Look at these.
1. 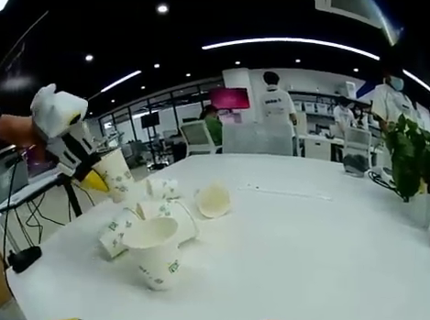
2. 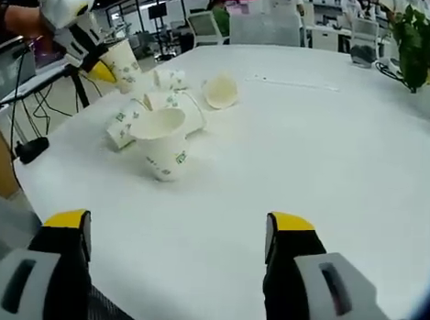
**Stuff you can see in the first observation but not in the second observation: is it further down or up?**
Up

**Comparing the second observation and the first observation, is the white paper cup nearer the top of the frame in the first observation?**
No

